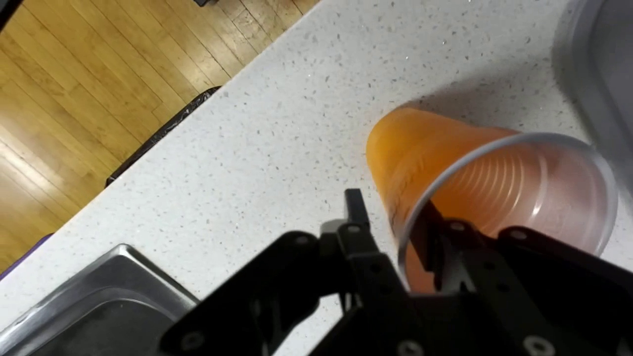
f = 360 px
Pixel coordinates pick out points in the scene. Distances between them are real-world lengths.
distance from the point at <92, 309> to the point at <204, 258> is roughly 14.5 cm
Looking at the point at <92, 309> and the point at <604, 97>, the camera sits closer to the point at <604, 97>.
Weighing the point at <59, 181> against the point at <147, 58> for camera distance, the nearer is the point at <147, 58>.
From the camera's viewpoint, the closer of the point at <204, 258> and the point at <450, 84> is the point at <450, 84>.
The camera is separated from the point at <213, 237> by 31.4 cm.
Measured point to point, the point at <147, 58> and the point at <604, 97> are 125.7 cm apart.
The straight-line distance between the point at <213, 237> and the point at <59, 181> is 143.4 cm.
